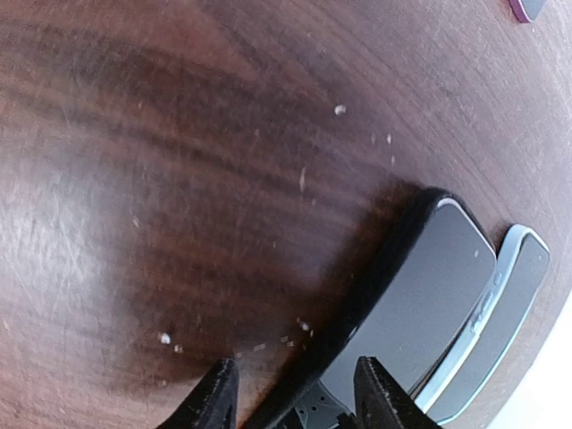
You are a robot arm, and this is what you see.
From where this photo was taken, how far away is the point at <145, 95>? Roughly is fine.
7 centimetres
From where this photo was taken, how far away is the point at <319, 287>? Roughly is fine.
10 centimetres
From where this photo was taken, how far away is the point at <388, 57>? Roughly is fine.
9 centimetres
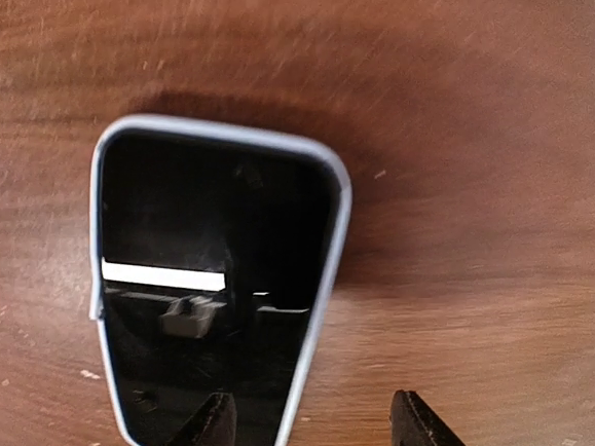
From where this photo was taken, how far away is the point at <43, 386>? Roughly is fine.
14 centimetres
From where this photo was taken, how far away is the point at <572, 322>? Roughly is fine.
12 centimetres
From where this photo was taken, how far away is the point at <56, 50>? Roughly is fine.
9 centimetres
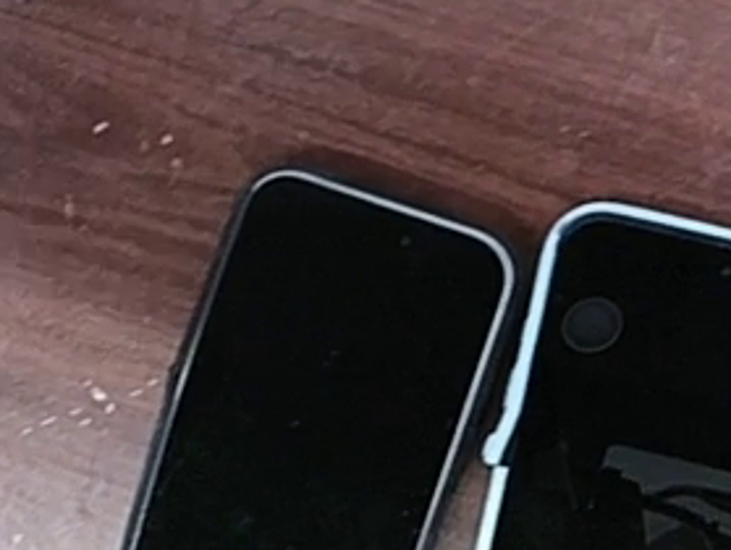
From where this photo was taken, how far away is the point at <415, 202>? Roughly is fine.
23 centimetres
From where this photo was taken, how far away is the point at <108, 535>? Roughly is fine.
23 centimetres
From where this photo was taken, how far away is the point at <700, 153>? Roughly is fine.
22 centimetres
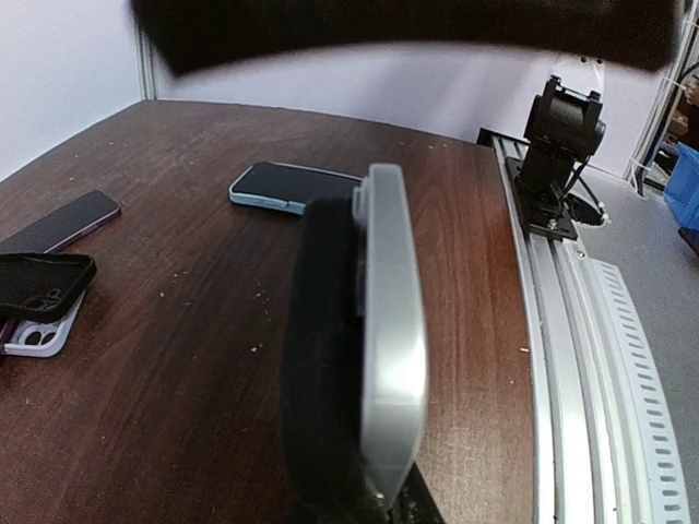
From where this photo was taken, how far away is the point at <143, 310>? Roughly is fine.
24 centimetres
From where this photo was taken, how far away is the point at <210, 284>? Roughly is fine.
26 centimetres
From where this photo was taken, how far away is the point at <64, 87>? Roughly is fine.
45 centimetres
